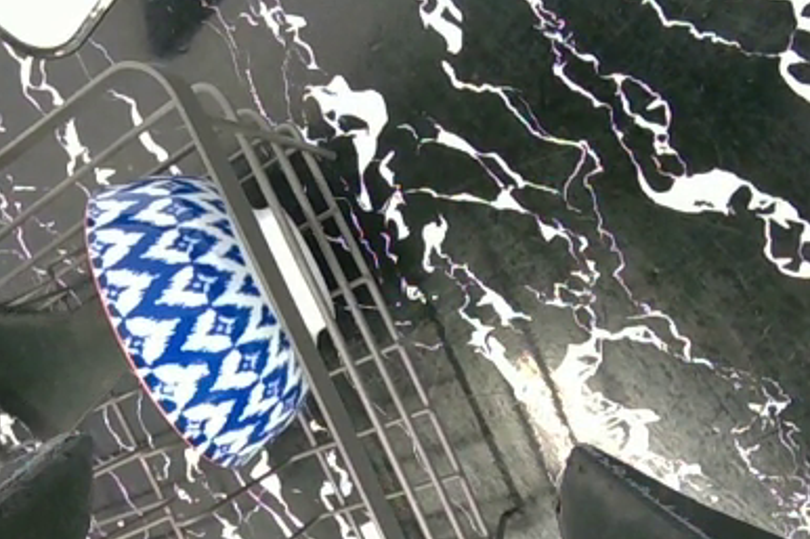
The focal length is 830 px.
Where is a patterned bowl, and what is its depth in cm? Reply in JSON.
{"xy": [208, 349], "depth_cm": 26.5}
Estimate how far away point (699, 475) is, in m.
0.314
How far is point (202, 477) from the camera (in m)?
0.448
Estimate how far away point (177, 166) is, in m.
0.398
